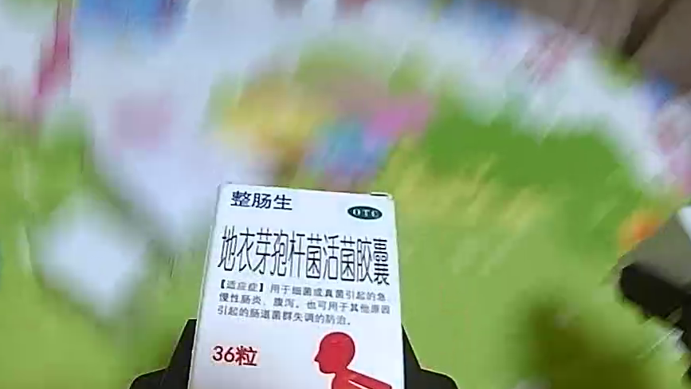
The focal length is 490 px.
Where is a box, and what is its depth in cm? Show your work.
Position in the image: (296, 380)
Opposite edges: (195, 340), (402, 352)
Apparent size = √((402 - 195)² + (352 - 340)²) = 207 px
True size ≈ 4.0 cm
Depth = focal length × true size / apparent size = 490 × 4.0 / 207 = 9.5 cm
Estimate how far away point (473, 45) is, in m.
0.407
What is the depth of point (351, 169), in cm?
30.7
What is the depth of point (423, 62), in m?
0.396
